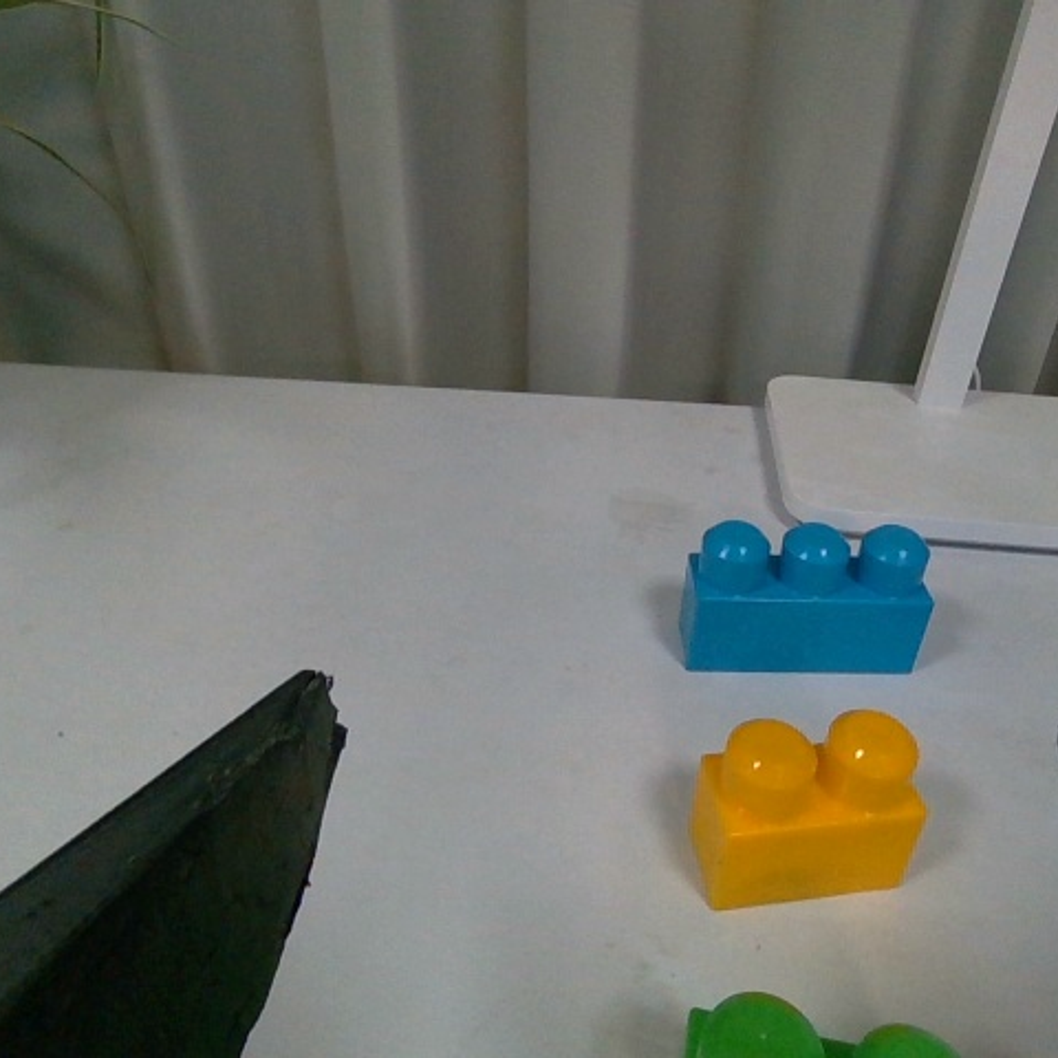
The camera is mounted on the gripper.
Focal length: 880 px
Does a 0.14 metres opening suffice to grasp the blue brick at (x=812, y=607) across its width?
Yes.
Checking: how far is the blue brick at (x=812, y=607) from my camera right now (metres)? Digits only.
0.350
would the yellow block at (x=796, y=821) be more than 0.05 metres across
Yes.
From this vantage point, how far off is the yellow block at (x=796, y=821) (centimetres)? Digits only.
25.7
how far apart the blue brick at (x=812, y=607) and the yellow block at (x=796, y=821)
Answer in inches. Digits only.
4.4
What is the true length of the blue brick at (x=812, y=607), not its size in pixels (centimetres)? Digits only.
9.9
